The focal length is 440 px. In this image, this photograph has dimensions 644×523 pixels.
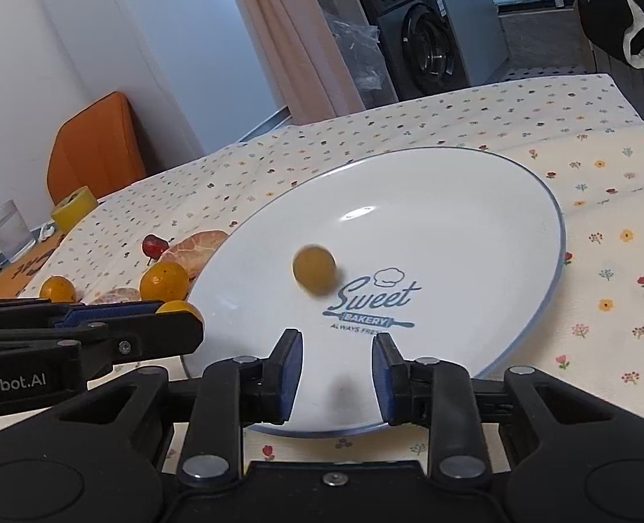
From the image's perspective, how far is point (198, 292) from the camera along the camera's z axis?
9.89 inches

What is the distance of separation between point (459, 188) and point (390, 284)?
0.073 m

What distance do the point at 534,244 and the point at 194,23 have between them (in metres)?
1.106

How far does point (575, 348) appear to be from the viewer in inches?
6.43

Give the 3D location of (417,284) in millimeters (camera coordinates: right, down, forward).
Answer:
(51, 12, 231)

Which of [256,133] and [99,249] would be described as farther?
[256,133]

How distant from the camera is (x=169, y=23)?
946 millimetres

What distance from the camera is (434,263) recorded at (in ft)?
0.773

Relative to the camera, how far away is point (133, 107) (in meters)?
1.141

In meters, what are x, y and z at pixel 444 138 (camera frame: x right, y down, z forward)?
(0.108, -0.108, 0.363)

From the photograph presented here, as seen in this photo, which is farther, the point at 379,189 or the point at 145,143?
the point at 145,143

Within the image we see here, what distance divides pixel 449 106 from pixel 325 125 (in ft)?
0.511

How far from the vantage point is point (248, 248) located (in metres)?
0.282

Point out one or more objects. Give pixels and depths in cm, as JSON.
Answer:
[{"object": "plate", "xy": [469, 213], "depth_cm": 24.1}]

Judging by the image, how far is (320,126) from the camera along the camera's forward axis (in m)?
0.510

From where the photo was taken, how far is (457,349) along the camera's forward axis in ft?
0.612

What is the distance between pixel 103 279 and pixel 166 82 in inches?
29.49

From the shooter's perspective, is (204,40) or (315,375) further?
(204,40)
